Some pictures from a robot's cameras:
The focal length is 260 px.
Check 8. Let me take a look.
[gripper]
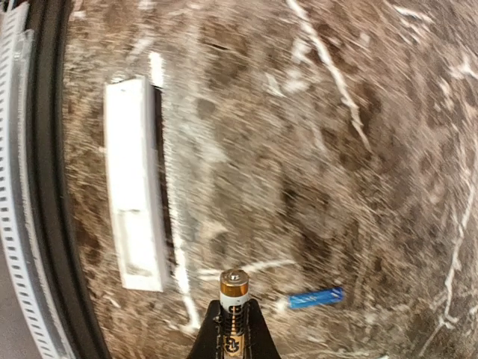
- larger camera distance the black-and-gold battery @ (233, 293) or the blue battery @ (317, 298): The blue battery
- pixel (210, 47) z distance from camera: 6.8in
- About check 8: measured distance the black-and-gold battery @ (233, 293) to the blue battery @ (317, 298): 4.7in
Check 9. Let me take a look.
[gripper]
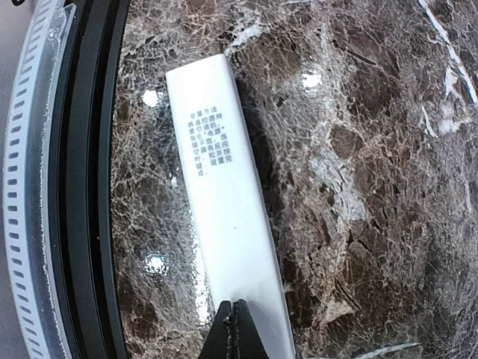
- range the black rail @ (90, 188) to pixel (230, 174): 3.8in
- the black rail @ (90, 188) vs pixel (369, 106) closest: Pixel (369, 106)
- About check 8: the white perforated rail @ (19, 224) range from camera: 7.8in
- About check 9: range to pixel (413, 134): 4.3in
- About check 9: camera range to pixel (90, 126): 5.6in
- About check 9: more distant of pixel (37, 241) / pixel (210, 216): Pixel (37, 241)
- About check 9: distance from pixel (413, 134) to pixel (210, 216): 4.3in
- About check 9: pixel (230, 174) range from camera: 3.9in
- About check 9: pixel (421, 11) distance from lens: 4.2in
